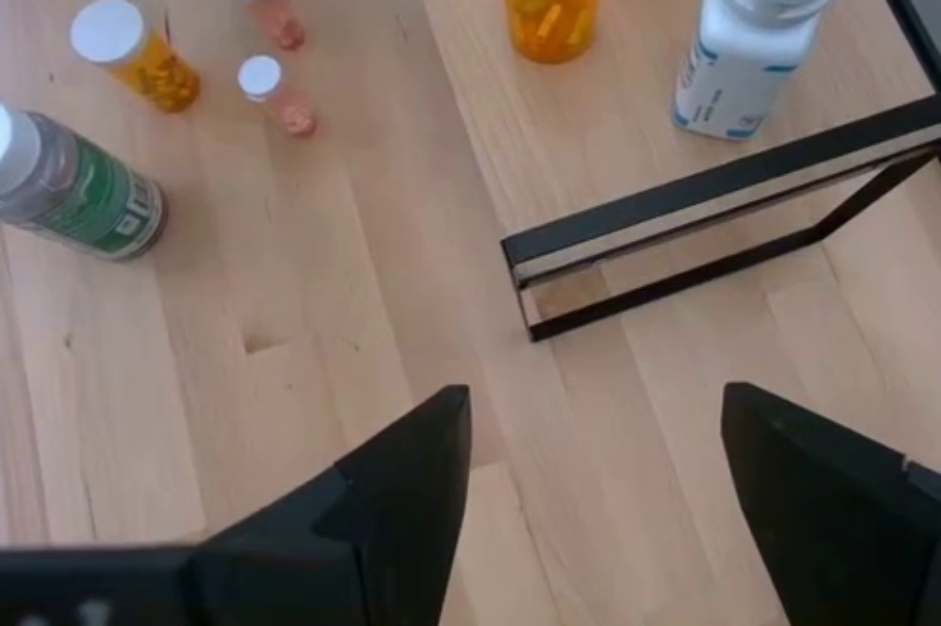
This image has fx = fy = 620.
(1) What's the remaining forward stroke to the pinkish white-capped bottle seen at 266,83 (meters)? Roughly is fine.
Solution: It's 0.29 m.
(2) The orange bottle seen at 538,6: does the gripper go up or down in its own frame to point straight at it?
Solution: Move up.
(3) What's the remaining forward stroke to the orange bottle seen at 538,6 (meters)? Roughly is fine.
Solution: It's 0.16 m.
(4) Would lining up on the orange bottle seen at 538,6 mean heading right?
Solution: No.
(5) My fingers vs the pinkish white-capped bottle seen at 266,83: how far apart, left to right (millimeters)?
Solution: Roughly 175 mm left.
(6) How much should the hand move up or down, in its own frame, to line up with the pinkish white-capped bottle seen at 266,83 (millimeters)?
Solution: It's 53 mm up.
